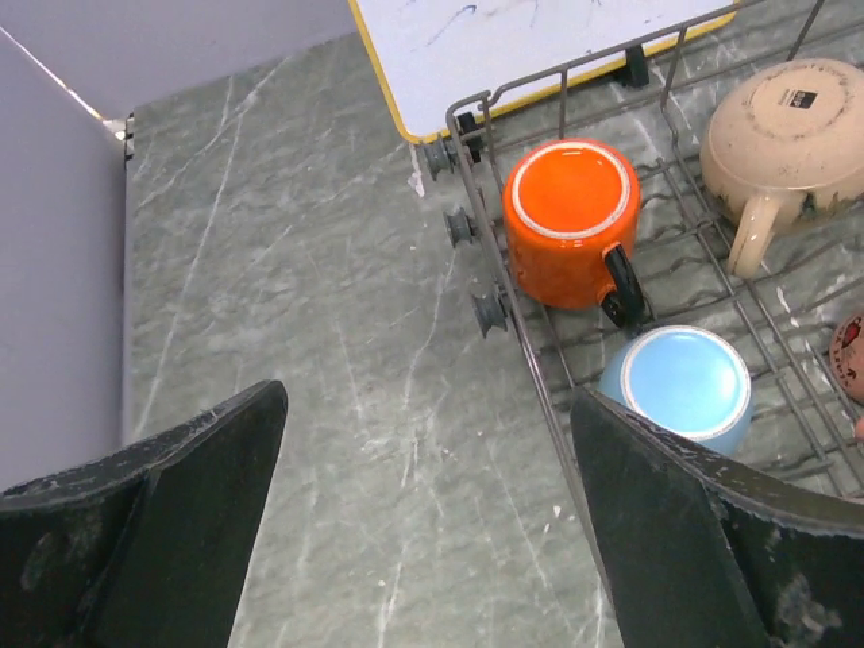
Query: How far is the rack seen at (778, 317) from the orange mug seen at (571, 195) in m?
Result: 0.18
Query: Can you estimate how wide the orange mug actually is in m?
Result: 0.08
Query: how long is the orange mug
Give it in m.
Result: 0.11
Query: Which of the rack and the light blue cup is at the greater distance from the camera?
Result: rack
